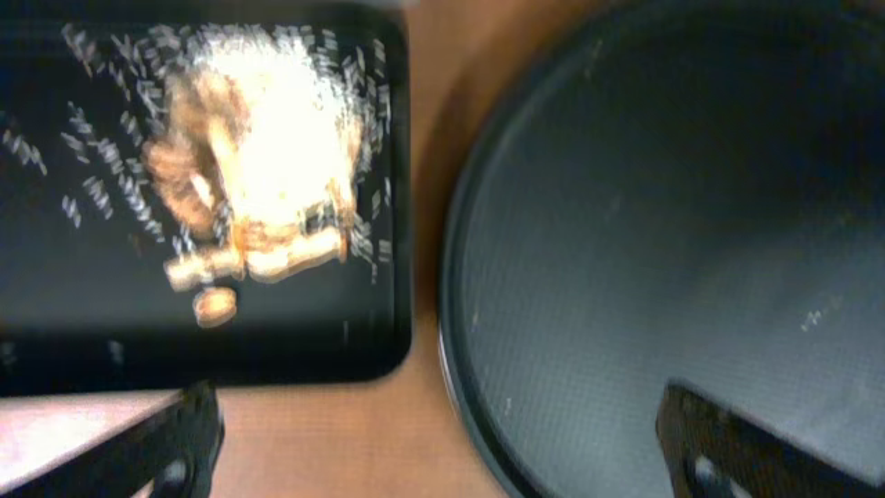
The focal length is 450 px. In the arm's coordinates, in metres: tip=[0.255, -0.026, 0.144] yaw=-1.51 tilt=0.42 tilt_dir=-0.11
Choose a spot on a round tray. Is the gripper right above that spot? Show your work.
Round tray: at (664, 208)
Where the gripper would land: (419, 299)
Offset right in the image ≈ 0.143 m
Offset up in the image ≈ 0.053 m
Image right, in the arm's axes = (cos(yaw), sin(yaw)) = (cos(-1.51), sin(-1.51)) = (0.061, -0.998)
Image up, in the arm's axes = (-sin(yaw), cos(yaw)) = (0.998, 0.061)
Move = offset right * image right + offset up * image up = 0.143 * (0.061, -0.998) + 0.053 * (0.998, 0.061) = (0.062, -0.139) m
New position = tip + move = (0.255, -0.026) + (0.062, -0.139) = (0.317, -0.165) m
Length of the move = sqrt(0.062^2 + (-0.139)^2) = 0.152 m
Lined up (within 0.02 m)? 0.152 >= 0.02, so no
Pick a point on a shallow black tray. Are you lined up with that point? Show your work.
Shallow black tray: at (83, 318)
Where the gripper would land: (419, 299)
Offset right in the image ≈ -0.176 m
Offset up in the image ≈ -0.008 m
Image right, in the arm's axes = (cos(yaw), sin(yaw)) = (cos(-1.51), sin(-1.51)) = (0.061, -0.998)
Image up, in the arm's axes = (-sin(yaw), cos(yaw)) = (0.998, 0.061)
Move = offset right * image right + offset up * image up = -0.176 * (0.061, -0.998) + (-0.008) * (0.998, 0.061) = (-0.019, 0.175) m
New position = tip + move = (0.255, -0.026) + (-0.019, 0.175) = (0.236, 0.149) m
Length of the move = sqrt((-0.019)^2 + 0.175^2) = 0.176 m
Lined up (within 0.02 m)? 0.176 >= 0.02, so no
